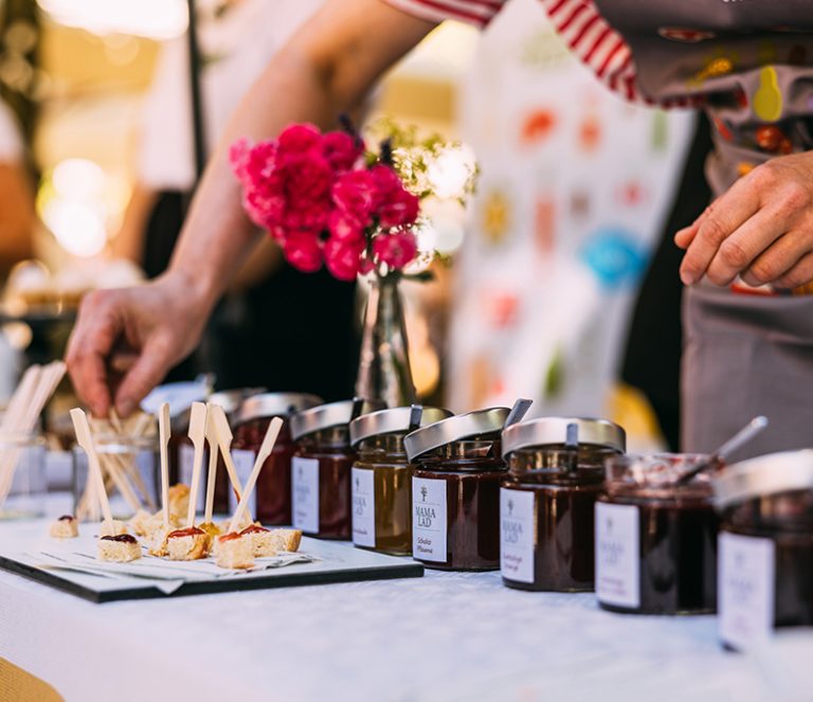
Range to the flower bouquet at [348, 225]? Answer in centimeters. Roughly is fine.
143 cm
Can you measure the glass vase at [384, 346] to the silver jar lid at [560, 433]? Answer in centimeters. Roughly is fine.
38 cm
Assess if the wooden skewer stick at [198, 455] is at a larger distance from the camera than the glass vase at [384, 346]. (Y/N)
N
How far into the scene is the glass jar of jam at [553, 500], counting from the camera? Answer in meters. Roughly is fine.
1.11 m
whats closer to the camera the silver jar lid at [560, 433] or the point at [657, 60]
the silver jar lid at [560, 433]
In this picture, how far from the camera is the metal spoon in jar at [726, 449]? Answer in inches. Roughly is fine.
41 in
